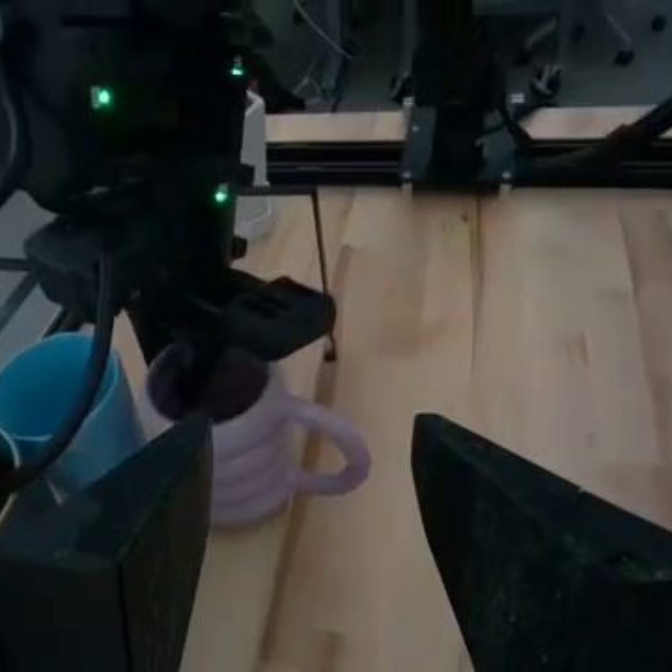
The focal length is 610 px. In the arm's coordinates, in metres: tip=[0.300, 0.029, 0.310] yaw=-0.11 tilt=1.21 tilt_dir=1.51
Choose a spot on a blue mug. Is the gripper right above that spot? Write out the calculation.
Blue mug: pixel (25, 402)
Going straight down, the gripper lands: below the picture
Offset right in the picture ≈ -0.200 m
Offset up in the picture ≈ 0.211 m
Picture right, in the arm's axes = (cos(yaw), sin(yaw)) = (cos(-0.11), sin(-0.11)) = (0.994, -0.110)
Picture up, in the arm's axes = (-sin(yaw), cos(yaw)) = (0.110, 0.994)
Move = offset right × picture right + offset up × picture up = -0.200 × (0.994, -0.110) + 0.211 × (0.110, 0.994) = (-0.176, 0.232) m
Goal = tip + move = (0.300, 0.029) + (-0.176, 0.232) = (0.124, 0.261) m
Length of the move = √((-0.176)² + 0.232²) = 0.291 m
Lined up (within 0.02 m)? 0.291 ≥ 0.02, so no
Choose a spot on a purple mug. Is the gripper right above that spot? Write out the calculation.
Purple mug: pixel (249, 402)
Going straight down, the gripper lands: below the picture
Offset right in the picture ≈ -0.042 m
Offset up in the picture ≈ 0.165 m
Picture right, in the arm's axes = (cos(yaw), sin(yaw)) = (cos(-0.11), sin(-0.11)) = (0.994, -0.110)
Picture up, in the arm's axes = (-sin(yaw), cos(yaw)) = (0.110, 0.994)
Move = offset right × picture right + offset up × picture up = -0.042 × (0.994, -0.110) + 0.165 × (0.110, 0.994) = (-0.024, 0.169) m
Goal = tip + move = (0.300, 0.029) + (-0.024, 0.169) = (0.276, 0.198) m
Length of the move = √((-0.024)² + 0.169²) = 0.171 m
Lined up (within 0.02 m)? 0.171 ≥ 0.02, so no
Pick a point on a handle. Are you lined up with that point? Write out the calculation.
Handle: pixel (314, 417)
Going straight down, the gripper lands: below the picture
Offset right in the picture ≈ -0.007 m
Offset up in the picture ≈ 0.159 m
Picture right, in the arm's axes = (cos(yaw), sin(yaw)) = (cos(-0.11), sin(-0.11)) = (0.994, -0.110)
Picture up, in the arm's axes = (-sin(yaw), cos(yaw)) = (0.110, 0.994)
Move = offset right × picture right + offset up × picture up = -0.007 × (0.994, -0.110) + 0.159 × (0.110, 0.994) = (0.011, 0.159) m
Goal = tip + move = (0.300, 0.029) + (0.011, 0.159) = (0.311, 0.188) m
Length of the move = √(0.011² + 0.159²) = 0.159 m
Lined up (within 0.02 m)? 0.159 ≥ 0.02, so no
